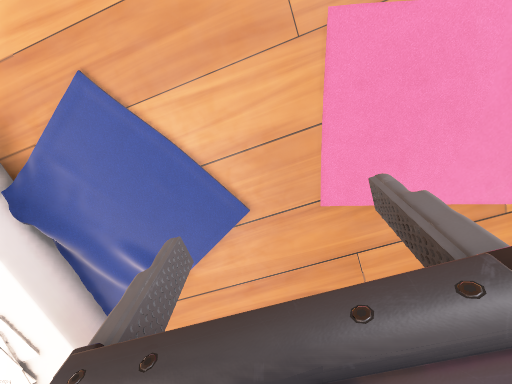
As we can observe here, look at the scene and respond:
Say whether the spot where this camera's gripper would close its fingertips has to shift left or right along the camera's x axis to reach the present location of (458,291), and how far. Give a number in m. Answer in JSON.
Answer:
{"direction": "right", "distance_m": 0.029}

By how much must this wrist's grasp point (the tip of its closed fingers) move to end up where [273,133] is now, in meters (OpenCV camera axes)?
(0.014, -0.099, 0.218)

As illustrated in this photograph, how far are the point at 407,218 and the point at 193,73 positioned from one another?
0.33 meters

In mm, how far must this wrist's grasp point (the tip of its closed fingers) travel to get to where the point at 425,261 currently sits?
78

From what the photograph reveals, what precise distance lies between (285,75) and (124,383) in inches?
13.79

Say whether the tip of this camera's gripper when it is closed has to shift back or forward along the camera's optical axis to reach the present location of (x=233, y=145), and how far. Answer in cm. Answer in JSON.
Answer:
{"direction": "forward", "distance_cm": 22.7}

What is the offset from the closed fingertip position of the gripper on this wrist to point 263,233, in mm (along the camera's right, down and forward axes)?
(2, 49, 278)

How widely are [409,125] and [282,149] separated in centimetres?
17.2

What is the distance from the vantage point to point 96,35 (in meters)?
0.34

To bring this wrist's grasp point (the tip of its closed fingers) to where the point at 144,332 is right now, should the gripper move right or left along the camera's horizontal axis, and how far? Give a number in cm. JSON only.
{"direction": "left", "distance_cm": 5.5}

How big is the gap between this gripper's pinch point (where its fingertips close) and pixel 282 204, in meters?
0.26

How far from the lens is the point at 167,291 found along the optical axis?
0.13 m

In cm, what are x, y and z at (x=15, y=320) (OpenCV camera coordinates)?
(-46.9, 25.1, 52.2)

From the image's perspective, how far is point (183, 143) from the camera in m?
0.38

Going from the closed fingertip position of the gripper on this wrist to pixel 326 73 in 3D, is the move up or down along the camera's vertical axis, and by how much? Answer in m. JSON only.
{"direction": "up", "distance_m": 0.168}

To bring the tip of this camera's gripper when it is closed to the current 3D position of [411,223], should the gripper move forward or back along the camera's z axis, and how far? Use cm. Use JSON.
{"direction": "back", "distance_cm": 5.5}

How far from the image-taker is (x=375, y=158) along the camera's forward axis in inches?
14.90

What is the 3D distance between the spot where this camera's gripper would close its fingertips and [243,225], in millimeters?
278

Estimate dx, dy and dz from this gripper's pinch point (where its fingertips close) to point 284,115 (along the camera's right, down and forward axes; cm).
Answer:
(2.8, -12.2, 20.8)

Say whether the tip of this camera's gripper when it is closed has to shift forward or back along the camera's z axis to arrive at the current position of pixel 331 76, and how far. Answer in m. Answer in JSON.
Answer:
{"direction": "forward", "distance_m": 0.187}
